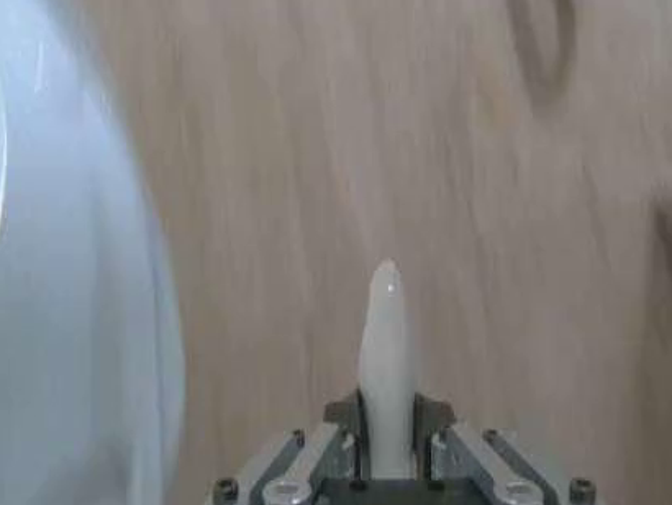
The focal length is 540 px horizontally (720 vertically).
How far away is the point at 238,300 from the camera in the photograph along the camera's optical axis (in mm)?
585

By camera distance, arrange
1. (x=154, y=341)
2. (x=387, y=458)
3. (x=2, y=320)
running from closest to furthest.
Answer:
(x=387, y=458)
(x=2, y=320)
(x=154, y=341)

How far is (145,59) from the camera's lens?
621 mm

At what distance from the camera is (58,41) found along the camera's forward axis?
0.916 feet

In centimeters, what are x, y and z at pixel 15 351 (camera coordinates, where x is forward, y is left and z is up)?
(21.3, 12.2, -2.9)

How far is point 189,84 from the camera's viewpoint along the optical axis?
1.990 ft

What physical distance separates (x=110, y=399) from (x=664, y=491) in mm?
479

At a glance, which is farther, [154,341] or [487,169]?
[487,169]

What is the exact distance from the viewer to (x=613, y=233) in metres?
0.494

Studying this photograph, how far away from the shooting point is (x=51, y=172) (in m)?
0.243

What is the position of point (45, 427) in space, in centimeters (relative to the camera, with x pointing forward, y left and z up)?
(22.6, 11.9, -5.4)

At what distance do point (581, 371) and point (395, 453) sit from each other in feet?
1.266

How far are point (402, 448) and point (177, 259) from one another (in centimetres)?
46.5

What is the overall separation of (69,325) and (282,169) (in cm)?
35.6

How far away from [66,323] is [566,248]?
1.418ft

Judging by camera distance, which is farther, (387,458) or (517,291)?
(517,291)

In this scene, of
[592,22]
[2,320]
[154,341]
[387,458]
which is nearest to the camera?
[387,458]

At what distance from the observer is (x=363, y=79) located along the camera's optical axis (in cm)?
55.9

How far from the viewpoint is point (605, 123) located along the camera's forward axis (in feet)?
1.634

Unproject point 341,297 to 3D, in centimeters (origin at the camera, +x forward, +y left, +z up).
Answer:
(55.8, -0.7, -3.5)

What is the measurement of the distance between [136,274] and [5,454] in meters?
0.087

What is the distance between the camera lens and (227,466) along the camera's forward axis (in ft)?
1.912

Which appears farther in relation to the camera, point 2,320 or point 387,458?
point 2,320
